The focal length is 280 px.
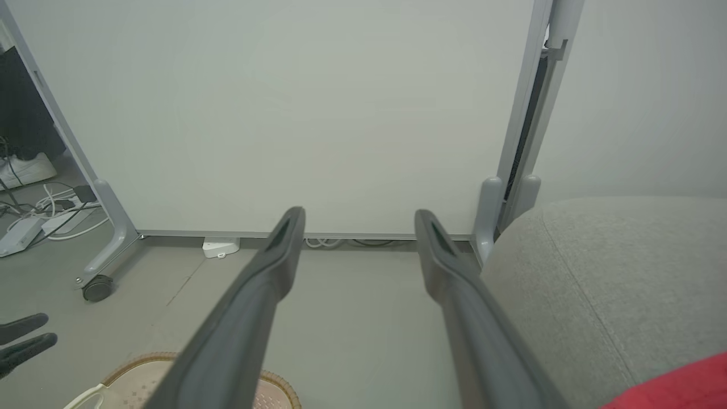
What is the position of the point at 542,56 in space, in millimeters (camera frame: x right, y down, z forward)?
(310, -249, 463)

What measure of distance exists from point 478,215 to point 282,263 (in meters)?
0.64

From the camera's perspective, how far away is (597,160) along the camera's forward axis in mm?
555

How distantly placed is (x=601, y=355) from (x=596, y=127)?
498mm

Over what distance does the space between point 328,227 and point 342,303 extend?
0.19 metres

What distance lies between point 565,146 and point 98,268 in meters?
1.10

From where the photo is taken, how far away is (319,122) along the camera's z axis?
553mm

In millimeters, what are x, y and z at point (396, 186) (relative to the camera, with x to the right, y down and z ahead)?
(78, -34, 623)

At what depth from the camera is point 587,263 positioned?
0.821ft

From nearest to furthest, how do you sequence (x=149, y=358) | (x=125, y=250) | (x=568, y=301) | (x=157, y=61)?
(x=568, y=301) → (x=149, y=358) → (x=157, y=61) → (x=125, y=250)

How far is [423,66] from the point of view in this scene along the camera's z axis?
1.586ft

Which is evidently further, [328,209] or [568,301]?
[328,209]

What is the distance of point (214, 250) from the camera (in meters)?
0.76

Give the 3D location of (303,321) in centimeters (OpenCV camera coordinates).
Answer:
(-12.4, 25.8, 59.3)

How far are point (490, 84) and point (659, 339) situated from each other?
438mm

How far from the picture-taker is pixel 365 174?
61.2 cm

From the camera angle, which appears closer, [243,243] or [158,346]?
[158,346]

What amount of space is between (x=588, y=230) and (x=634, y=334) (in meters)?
0.12

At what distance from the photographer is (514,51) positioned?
45.9cm

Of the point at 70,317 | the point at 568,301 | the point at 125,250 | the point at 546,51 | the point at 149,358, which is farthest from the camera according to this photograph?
the point at 125,250

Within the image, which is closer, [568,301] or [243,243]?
[568,301]

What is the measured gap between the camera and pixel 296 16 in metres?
0.46

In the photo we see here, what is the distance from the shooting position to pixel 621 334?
0.634 feet
